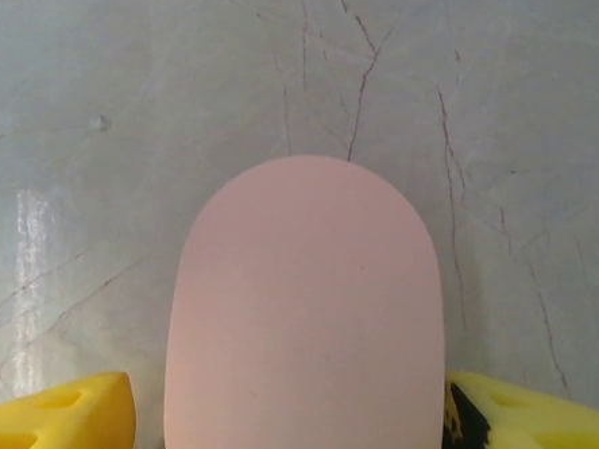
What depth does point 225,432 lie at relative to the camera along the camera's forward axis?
2.88 inches

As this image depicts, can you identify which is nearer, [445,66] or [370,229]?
[370,229]

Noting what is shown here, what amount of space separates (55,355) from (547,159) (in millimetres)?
105

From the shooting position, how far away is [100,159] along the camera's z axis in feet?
0.357

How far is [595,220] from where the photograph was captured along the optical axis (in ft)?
0.348

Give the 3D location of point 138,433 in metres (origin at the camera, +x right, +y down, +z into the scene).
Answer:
(-0.030, 0.039, 0.098)

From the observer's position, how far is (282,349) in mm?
74

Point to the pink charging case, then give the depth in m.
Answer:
(302,335), 0.075 m

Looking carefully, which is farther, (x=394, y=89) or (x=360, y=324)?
(x=394, y=89)

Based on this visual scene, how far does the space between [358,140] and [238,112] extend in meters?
0.026

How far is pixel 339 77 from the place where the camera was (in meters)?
0.113

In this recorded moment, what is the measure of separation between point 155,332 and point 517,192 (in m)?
0.076

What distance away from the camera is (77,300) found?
10.3cm

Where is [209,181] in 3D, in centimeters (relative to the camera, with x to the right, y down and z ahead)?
(-1.8, -0.9, 10.8)

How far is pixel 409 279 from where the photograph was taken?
7.8 centimetres

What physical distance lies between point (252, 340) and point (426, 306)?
0.083ft

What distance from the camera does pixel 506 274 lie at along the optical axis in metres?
0.104
